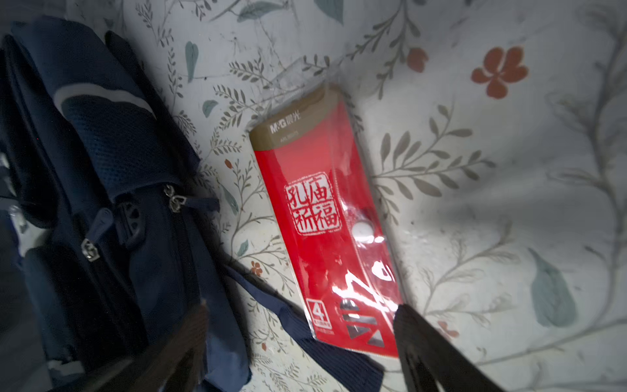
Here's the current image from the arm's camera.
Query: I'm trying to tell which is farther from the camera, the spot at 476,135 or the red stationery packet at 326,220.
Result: The red stationery packet at 326,220
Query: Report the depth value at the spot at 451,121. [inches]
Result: Around 3.9 inches
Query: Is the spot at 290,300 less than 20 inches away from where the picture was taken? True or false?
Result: True
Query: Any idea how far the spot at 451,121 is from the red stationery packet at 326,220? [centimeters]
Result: Around 8.3 centimeters
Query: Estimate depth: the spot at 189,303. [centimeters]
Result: Around 19.1 centimeters
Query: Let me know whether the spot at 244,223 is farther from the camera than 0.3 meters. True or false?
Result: False
